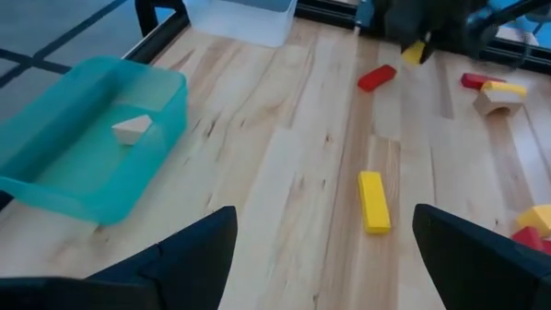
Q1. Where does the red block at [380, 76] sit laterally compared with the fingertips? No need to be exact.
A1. right by 13 centimeters

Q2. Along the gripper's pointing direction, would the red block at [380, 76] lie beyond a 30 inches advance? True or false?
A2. false

